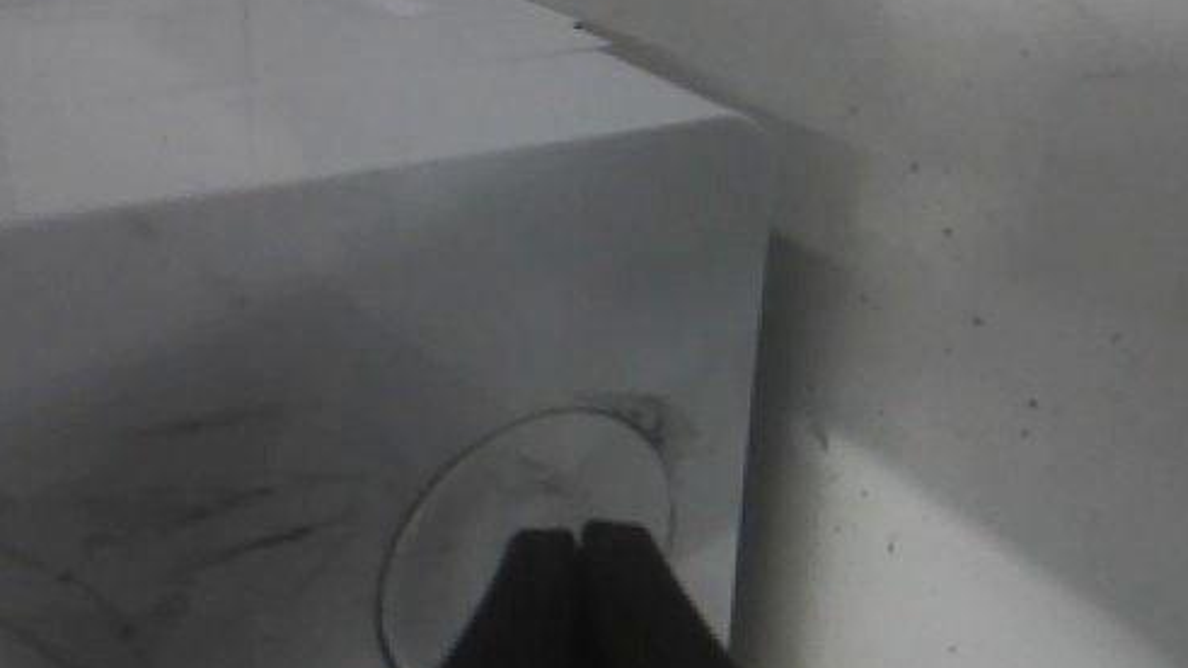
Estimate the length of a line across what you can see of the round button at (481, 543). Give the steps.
Physical span ≈ 3.3 cm
Endpoints: (381, 607), (648, 440)
Apparent span = √((648 - 381)² + (607 - 440)²) = 315 px
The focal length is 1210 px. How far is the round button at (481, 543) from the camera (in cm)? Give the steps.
Depth = focal length · physical span / apparent span = 1210 · 3.3 / 315 = 12.7 cm
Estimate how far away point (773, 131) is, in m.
0.151
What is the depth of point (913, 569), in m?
0.143
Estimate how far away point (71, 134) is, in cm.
10.6
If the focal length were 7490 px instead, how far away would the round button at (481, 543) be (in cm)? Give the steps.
Depth = focal length · physical span / apparent span = 7490 · 3.3 / 315 = 78.5 cm
